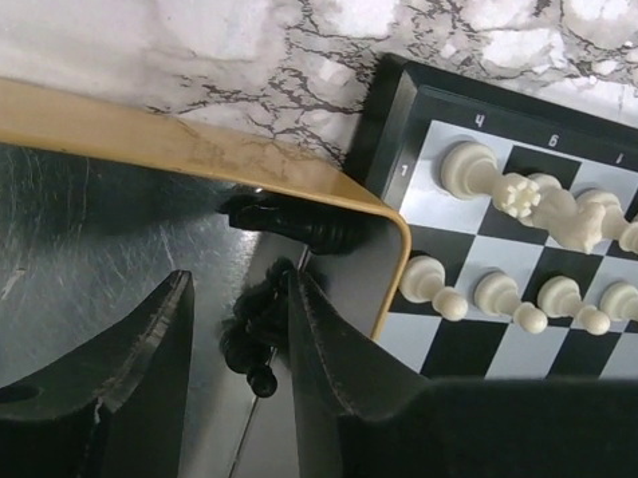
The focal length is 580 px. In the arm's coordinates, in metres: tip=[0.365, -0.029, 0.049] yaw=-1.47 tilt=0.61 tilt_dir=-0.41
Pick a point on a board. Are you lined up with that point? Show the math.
Board: pixel (434, 110)
Spot straight below the gripper: (210, 240)
Gap right in the picture: about 0.063 m
Gap up in the picture: about 0.039 m
Picture right, in the arm's axes = (cos(yaw), sin(yaw)) = (cos(-1.47), sin(-1.47)) = (0.101, -0.995)
Picture up, in the arm's axes = (-sin(yaw), cos(yaw)) = (0.995, 0.101)
Move = gap right * picture right + gap up * picture up = 0.063 * (0.101, -0.995) + 0.039 * (0.995, 0.101) = (0.045, -0.059) m
New position = tip + move = (0.365, -0.029) + (0.045, -0.059) = (0.410, -0.088) m
Distance to move = sqrt(0.045^2 + (-0.059)^2) = 0.074 m
Lined up (within 0.02 m)? 0.074 >= 0.02, so no
